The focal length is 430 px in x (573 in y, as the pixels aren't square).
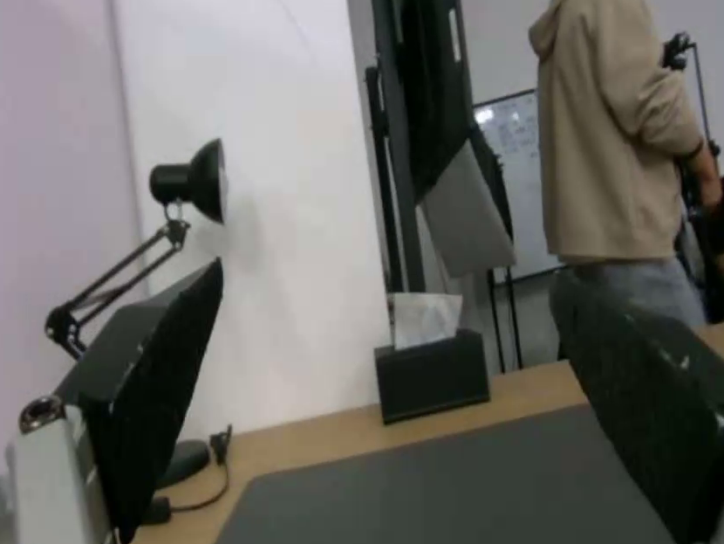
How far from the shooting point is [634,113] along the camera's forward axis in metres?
1.217

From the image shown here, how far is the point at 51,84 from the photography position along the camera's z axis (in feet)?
3.061

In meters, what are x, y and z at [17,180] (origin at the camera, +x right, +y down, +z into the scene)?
(-0.782, -0.156, 0.928)

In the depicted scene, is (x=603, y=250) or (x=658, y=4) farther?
(x=658, y=4)

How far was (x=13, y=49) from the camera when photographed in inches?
36.83

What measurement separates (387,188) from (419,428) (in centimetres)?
103.6

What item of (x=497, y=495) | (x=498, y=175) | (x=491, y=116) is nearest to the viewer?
(x=497, y=495)

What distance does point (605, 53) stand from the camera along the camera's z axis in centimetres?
124.9

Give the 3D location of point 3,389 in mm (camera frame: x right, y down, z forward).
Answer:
(-805, 199, 911)

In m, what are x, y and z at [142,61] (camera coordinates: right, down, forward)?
(-0.514, -0.370, 0.975)

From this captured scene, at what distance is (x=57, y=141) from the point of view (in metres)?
0.930

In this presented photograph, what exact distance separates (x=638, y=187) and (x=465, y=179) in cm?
85.9

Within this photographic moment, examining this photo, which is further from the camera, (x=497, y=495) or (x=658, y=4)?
(x=658, y=4)

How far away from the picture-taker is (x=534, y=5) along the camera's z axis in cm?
301.1

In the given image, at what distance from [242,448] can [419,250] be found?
0.558 m

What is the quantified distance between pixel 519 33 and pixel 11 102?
9.784 feet

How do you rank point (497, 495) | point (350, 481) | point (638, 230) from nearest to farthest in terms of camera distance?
point (497, 495), point (350, 481), point (638, 230)

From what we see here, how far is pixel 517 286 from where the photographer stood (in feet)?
9.682

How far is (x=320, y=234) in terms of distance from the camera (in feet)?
3.153

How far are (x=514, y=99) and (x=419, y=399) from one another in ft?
8.328

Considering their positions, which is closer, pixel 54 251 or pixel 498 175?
pixel 54 251

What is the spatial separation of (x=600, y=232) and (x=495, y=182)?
0.832 m

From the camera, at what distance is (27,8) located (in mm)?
937
